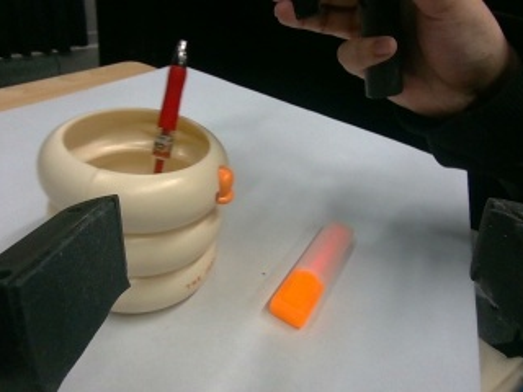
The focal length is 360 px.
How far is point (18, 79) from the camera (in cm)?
188.6
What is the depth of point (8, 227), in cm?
25.5
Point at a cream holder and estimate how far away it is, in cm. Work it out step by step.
Position in the image: (82, 142)
Edges: (95, 111), (201, 283)
Size in the image = sqrt((201 - 95)^2 + (283 - 111)^2) = 202 px
Actual size: about 12.4 cm
Depth = focal length * actual size / size in the image = 360 * 12.4 / 202 = 22.1 cm
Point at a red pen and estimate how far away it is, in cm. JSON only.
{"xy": [178, 61], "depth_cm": 21.6}
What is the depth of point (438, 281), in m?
0.301
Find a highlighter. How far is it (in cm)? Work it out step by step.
Position in the image: (314, 273)
Edges: (297, 261), (330, 283)
Size in the image = sqrt((330 - 297)^2 + (283 - 261)^2) = 40 px
Actual size: about 2.9 cm
Depth = focal length * actual size / size in the image = 360 * 2.9 / 40 = 26.1 cm
